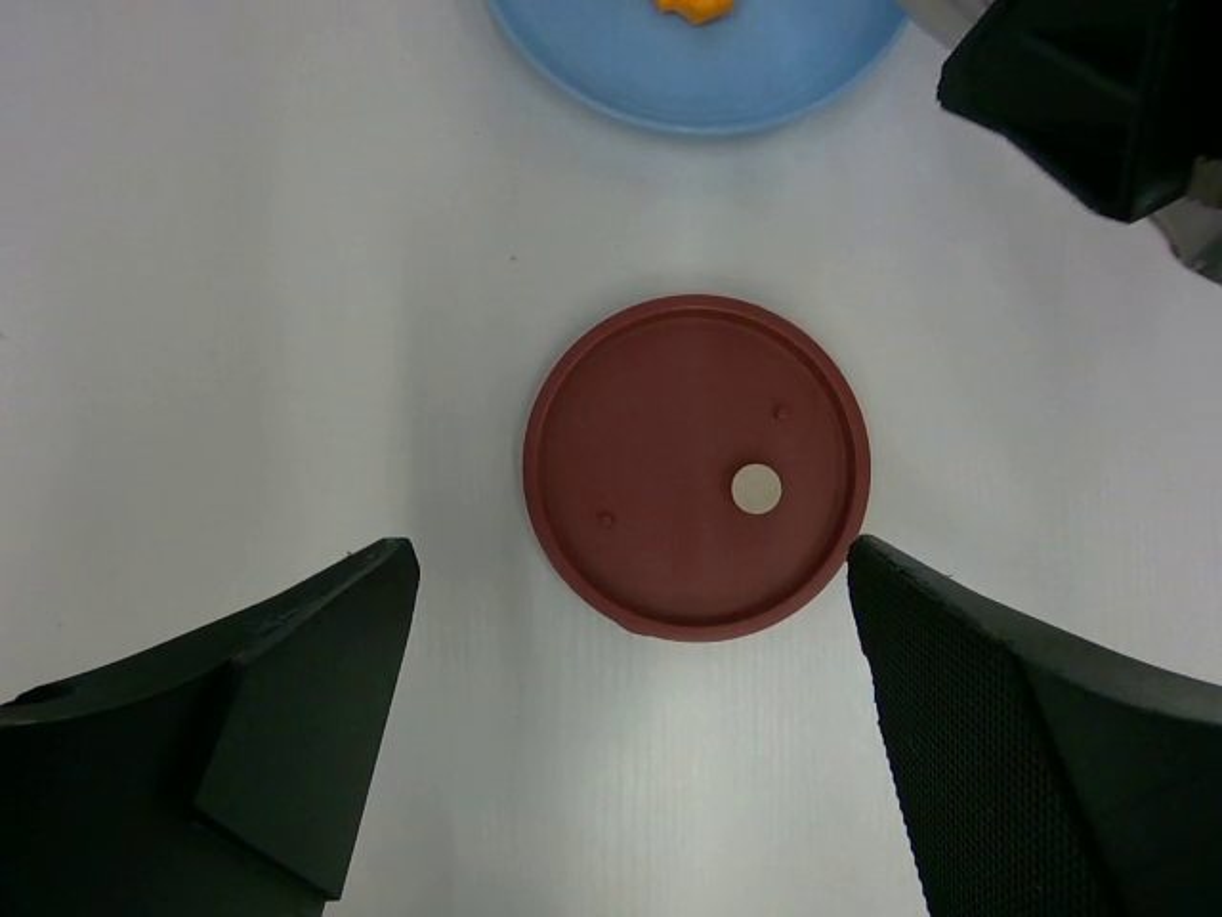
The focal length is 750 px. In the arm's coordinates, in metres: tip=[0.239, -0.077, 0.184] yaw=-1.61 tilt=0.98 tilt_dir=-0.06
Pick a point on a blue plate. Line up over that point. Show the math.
Blue plate: pixel (749, 71)
Spot straight below the gripper: (618, 547)
Offset right in the image ≈ 0.059 m
Offset up in the image ≈ 0.209 m
Image right, in the arm's axes = (cos(yaw), sin(yaw)) = (cos(-1.61), sin(-1.61)) = (-0.039, -0.999)
Image up, in the arm's axes = (-sin(yaw), cos(yaw)) = (0.999, -0.039)
Move = offset right × image right + offset up × image up = 0.059 × (-0.039, -0.999) + 0.209 × (0.999, -0.039) = (0.206, -0.067) m
Target = tip + move = (0.239, -0.077) + (0.206, -0.067) = (0.445, -0.144) m
Distance to move = √(0.206² + (-0.067)²) = 0.217 m
Lined up already (within 0.02 m)? 0.217 ≥ 0.02, so no
